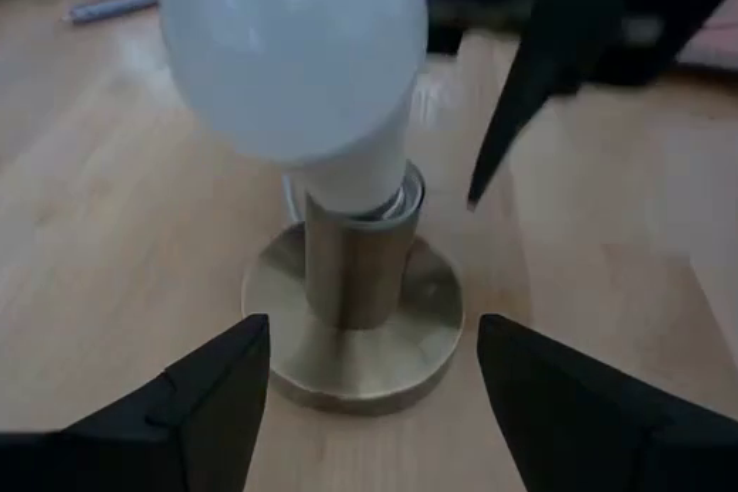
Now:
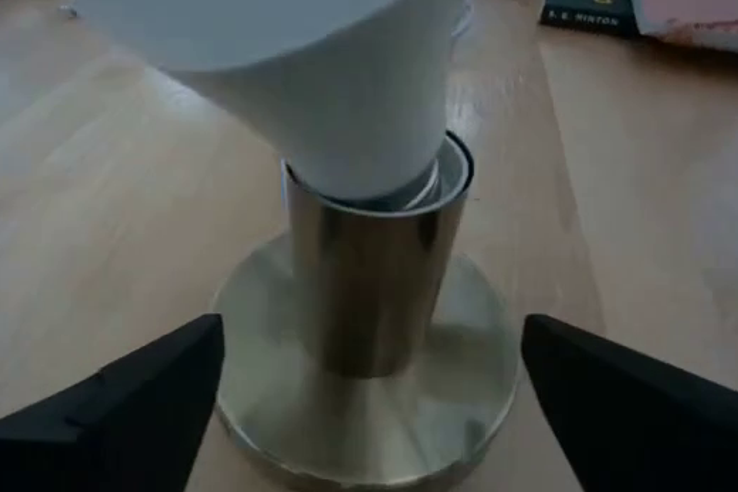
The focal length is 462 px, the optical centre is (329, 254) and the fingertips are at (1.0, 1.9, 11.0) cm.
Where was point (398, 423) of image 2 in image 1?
[378, 357]
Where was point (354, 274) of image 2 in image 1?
[348, 262]
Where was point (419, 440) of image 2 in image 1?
[393, 367]
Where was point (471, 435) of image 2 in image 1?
[430, 362]
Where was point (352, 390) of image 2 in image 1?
[347, 338]
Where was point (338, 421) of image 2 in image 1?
[338, 358]
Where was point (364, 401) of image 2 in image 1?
[355, 348]
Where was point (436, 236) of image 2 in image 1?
[403, 235]
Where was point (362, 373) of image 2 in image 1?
[354, 326]
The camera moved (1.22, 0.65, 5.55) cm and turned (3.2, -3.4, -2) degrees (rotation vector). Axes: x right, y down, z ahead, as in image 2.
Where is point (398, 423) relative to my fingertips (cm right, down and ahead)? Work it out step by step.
Match in image 1: (378, 357)
Lens distortion: small
Without the rotation = (378, 357) rotated by (-3.2, 3.4, 2) degrees = (403, 388)
Shift in y = 388 - 423 = -35 px
Pixels from centre = 388 - 254 = 134 px
Depth = (focal length * move down - pixels from centre * move ahead) / shift = (462 * 0.65 - 134 * 5.55) / (-35) = (300.3 - 743.7) / (-35) = -443.4 / (-35) = 12.7 cm
Right of the camera = (x - centre x) * depth / focal length = (398 - 329) * 12.7 / 462 = 1.9 cm
Down from the camera = (y - centre y) * depth / focal length = (423 - 254) * 12.7 / 462 = 4.6 cm
Offset = (right, down, depth) - fingertips = (1.9, 4.6, 12.7) - (1.0, 1.9, 11.0) = (0.9, 2.7, 1.7) cm
Between the fingers? no
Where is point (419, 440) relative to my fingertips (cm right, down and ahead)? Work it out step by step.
Match in image 1: (393, 367)
Lens distortion: small
Without the rotation = (393, 367) rotated by (-3.2, 3.4, 2) degrees = (418, 399)
Shift in y = 399 - 440 = -41 px
Pixels from centre = 399 - 254 = 145 px
Depth = (focal length * move down - pixels from centre * move ahead) / shift = (462 * 0.65 - 145 * 5.55) / (-41) = (300.3 - 804.75) / (-41) = -504.45 / (-41) = 12.3 cm
Right of the camera = (x - centre x) * depth / focal length = (419 - 329) * 12.3 / 462 = 2.4 cm
Down from the camera = (y - centre y) * depth / focal length = (440 - 254) * 12.3 / 462 = 5.0 cm
Offset = (right, down, depth) - fingertips = (2.4, 5.0, 12.3) - (1.0, 1.9, 11.0) = (1.4, 3.1, 1.3) cm
Between the fingers? no
